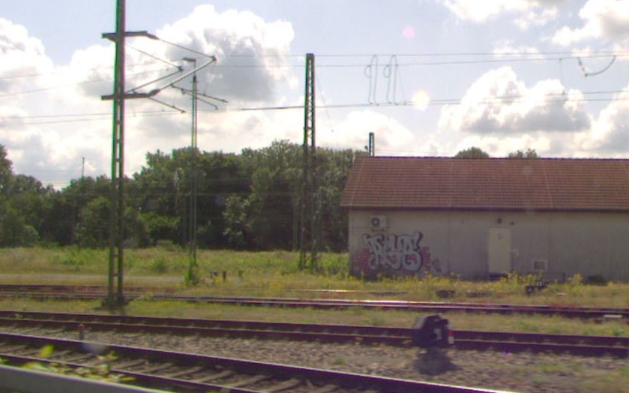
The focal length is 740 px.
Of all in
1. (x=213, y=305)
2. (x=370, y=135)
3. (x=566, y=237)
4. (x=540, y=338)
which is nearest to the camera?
(x=540, y=338)

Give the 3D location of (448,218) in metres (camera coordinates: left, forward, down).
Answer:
(-6.71, 36.55, 1.03)

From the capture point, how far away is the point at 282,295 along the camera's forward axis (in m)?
25.6

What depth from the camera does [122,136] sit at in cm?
2178

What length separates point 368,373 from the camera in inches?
397

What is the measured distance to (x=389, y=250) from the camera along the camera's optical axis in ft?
121

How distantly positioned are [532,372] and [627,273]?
2792 cm

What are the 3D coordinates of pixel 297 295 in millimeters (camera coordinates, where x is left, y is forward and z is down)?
(541, 25600, 3239)

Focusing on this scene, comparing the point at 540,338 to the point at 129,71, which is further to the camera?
the point at 129,71

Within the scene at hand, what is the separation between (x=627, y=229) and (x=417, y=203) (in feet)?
35.1

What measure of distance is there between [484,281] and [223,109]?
16.0m

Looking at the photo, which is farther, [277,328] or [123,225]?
[123,225]

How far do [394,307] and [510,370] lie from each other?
1071cm

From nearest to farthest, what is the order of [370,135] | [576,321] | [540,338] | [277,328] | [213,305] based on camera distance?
[540,338], [277,328], [576,321], [213,305], [370,135]

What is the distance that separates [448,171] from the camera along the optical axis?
39718 millimetres

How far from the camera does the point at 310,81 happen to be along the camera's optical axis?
4453 centimetres

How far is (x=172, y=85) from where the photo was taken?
74.4 feet

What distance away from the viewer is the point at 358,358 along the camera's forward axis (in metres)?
11.5

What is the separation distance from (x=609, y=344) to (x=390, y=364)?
170 inches

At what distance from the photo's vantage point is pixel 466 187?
3781 centimetres

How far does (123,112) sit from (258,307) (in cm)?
630

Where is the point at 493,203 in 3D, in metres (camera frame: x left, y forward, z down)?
(-8.90, 35.87, 0.32)

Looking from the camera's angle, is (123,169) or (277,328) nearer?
(277,328)
